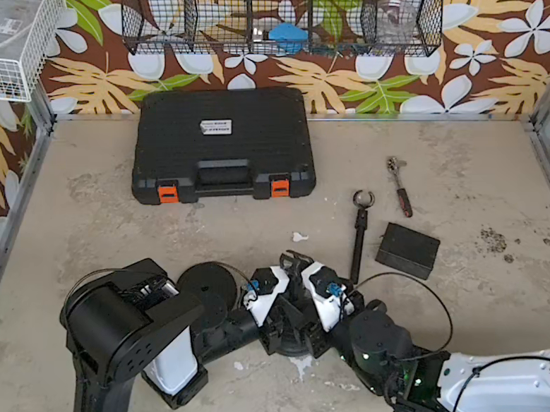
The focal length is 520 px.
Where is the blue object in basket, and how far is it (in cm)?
(290, 38), 96.5 cm
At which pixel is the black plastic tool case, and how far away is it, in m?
(190, 143), 1.087 m
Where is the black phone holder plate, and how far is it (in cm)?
(410, 252), 96.0 cm
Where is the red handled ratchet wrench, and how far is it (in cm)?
(392, 163), 112.0 cm
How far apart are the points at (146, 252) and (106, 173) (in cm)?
22.4
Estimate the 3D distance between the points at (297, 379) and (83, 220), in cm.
52.7
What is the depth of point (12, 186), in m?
1.14
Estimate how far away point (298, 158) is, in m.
1.07
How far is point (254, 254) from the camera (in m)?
1.01
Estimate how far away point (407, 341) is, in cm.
61.8
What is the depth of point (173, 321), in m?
0.54
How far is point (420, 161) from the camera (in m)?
1.15
